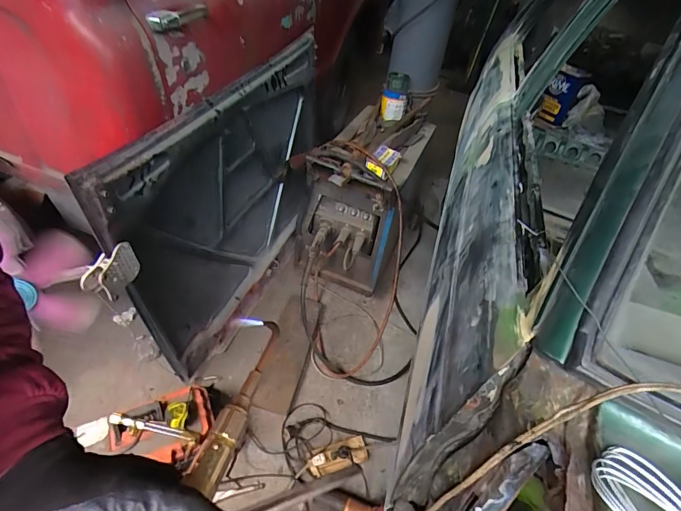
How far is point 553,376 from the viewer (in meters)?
0.43

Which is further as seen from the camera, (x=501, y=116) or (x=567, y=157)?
(x=567, y=157)

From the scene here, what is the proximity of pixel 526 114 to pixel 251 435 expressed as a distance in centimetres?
129.1

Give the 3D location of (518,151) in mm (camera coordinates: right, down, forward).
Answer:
(381, -223, 851)

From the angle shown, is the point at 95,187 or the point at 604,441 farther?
the point at 95,187

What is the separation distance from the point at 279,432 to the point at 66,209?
1.01 meters

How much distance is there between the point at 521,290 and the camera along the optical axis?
1.736 ft

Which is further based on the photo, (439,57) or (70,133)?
(439,57)

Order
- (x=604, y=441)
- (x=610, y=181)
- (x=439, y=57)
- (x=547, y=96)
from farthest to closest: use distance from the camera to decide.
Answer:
(x=547, y=96) > (x=439, y=57) > (x=610, y=181) > (x=604, y=441)

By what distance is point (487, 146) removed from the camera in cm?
99.9

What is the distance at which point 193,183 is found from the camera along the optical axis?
1119 mm

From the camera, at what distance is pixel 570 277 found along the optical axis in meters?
0.45

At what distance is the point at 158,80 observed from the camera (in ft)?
3.10

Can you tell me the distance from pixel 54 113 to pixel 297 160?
0.70 meters

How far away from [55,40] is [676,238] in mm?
1139

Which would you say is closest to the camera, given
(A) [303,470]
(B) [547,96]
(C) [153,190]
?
(C) [153,190]

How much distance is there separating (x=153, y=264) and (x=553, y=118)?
1973 mm

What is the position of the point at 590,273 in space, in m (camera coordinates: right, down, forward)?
(0.274, 0.019, 0.435)

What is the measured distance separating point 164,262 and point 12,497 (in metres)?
1.00

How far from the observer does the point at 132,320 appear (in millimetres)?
1598

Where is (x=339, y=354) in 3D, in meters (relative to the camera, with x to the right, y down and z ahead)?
(-0.003, 0.390, 1.561)

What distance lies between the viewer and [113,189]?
3.054ft

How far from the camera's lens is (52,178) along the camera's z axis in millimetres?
1199
